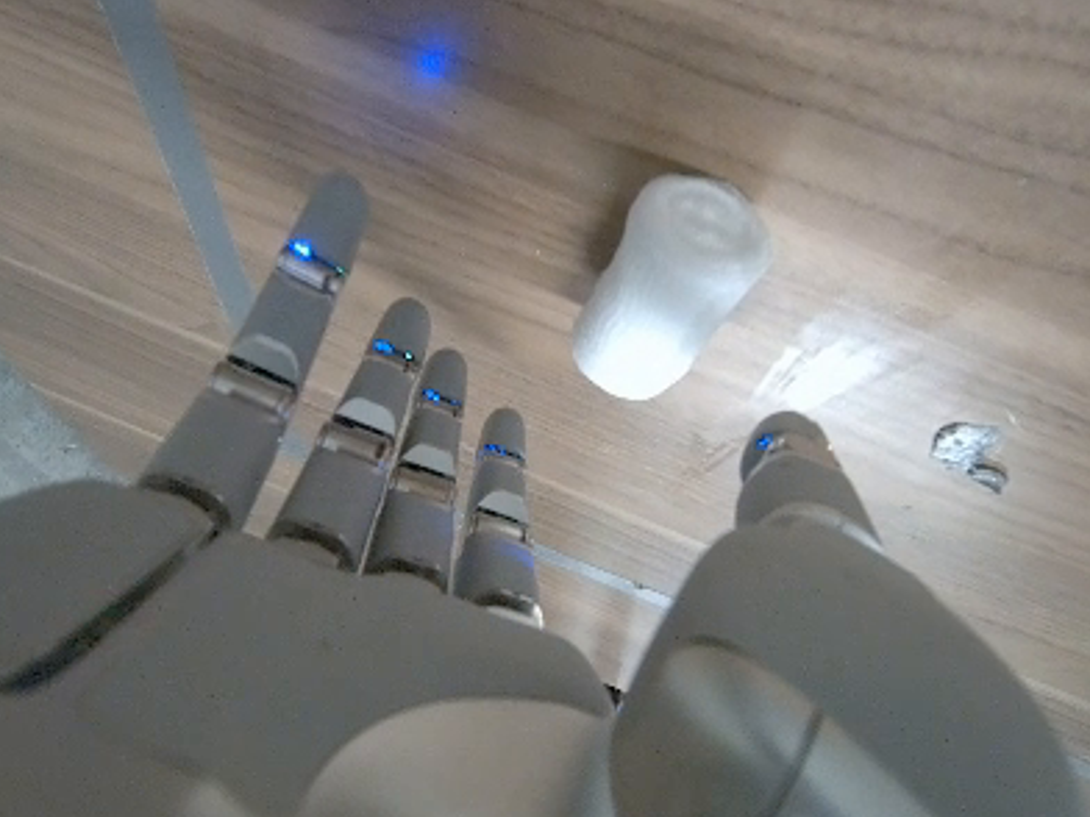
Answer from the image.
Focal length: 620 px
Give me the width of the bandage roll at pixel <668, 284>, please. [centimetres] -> 3.0 cm
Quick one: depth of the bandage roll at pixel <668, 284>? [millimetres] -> 138 mm
